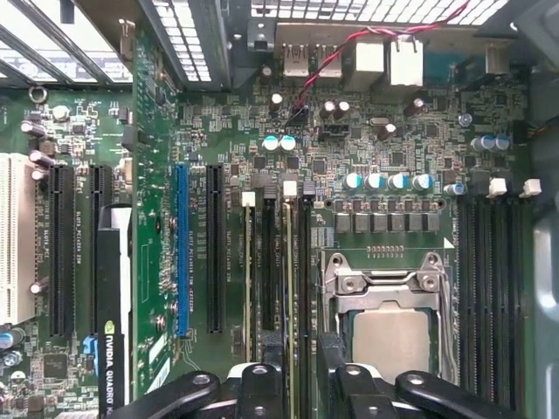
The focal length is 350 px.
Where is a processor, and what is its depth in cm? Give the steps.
Pixel: (392, 340)
Edges: (352, 342), (430, 342)
Apparent span = 430 - 352 = 78 px
Physical span: about 4.4 cm
Depth = focal length * physical span / apparent span = 350 * 4.4 / 78 = 19.7 cm
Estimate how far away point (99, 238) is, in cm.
12.0
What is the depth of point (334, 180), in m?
0.20
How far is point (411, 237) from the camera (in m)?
0.20
